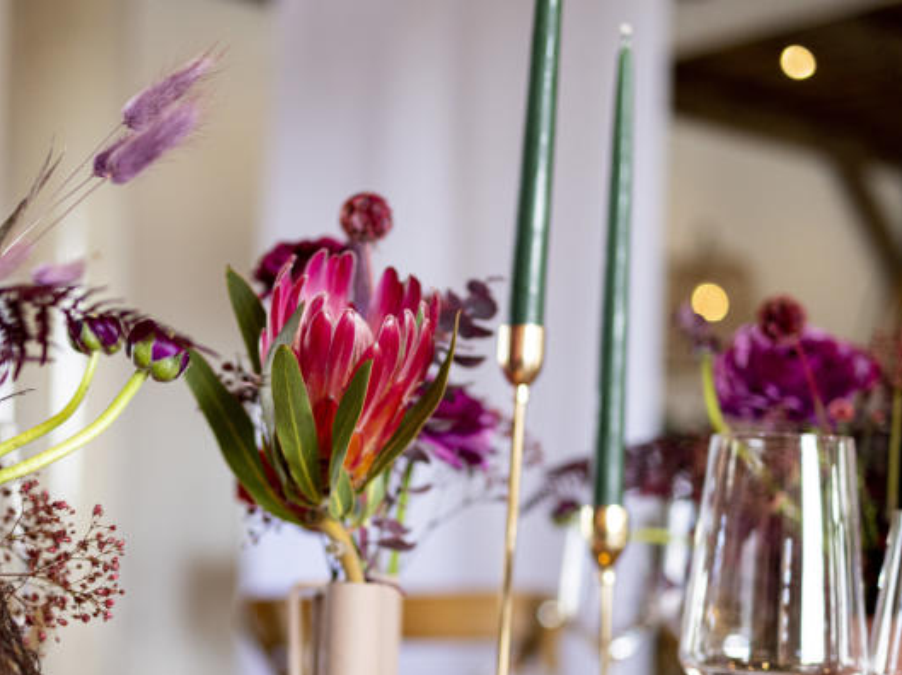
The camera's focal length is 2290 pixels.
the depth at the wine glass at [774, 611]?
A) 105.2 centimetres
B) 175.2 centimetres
A
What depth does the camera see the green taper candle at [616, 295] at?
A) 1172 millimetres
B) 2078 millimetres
A
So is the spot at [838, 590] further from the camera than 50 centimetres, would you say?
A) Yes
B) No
A
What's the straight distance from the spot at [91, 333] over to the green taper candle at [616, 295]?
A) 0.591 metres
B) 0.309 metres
B
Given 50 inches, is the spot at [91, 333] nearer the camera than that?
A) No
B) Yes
B
